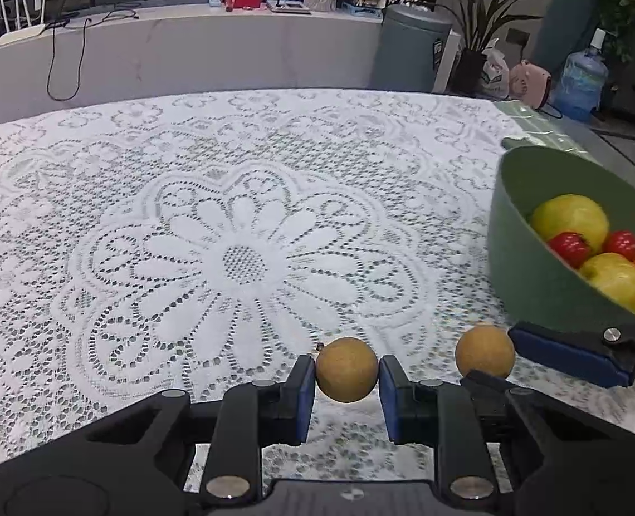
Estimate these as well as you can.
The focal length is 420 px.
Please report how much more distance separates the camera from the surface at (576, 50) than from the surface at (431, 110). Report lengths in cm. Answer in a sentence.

From the camera, the surface at (576, 50) is more distant than the surface at (431, 110) by 149.6 centimeters.

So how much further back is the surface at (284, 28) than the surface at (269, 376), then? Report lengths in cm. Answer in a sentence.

The offset in depth of the surface at (284, 28) relative to the surface at (269, 376) is 113.7 centimeters.

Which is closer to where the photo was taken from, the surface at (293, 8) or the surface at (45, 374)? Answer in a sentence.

In this photo, of the surface at (293, 8) and the surface at (45, 374), the one closer to the camera is the surface at (45, 374).

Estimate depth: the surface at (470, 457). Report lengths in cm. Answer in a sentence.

Relative to the camera, the surface at (470, 457) sits at a depth of 6.6 centimeters.

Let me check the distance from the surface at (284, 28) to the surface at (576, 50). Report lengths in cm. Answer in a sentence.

The 3D distance between the surface at (284, 28) and the surface at (576, 50) comes to 192.7 centimeters.

